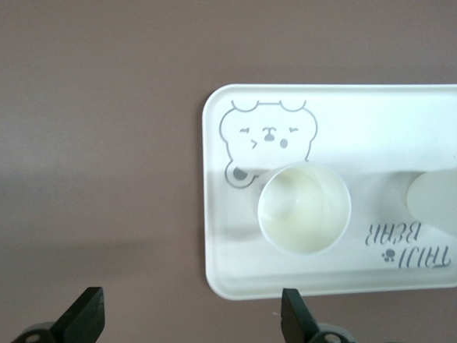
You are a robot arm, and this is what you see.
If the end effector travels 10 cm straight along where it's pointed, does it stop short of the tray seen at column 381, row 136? Yes
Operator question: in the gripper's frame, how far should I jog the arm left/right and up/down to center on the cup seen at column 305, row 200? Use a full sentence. The gripper should go 10.9 cm to the right and 3.8 cm up.
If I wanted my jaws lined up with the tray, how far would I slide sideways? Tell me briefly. My estimate is 19.2 cm to the right.
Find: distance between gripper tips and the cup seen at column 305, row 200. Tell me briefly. Distance is 19.7 cm.
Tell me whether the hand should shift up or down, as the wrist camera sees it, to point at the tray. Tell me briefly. Up, in its own frame.
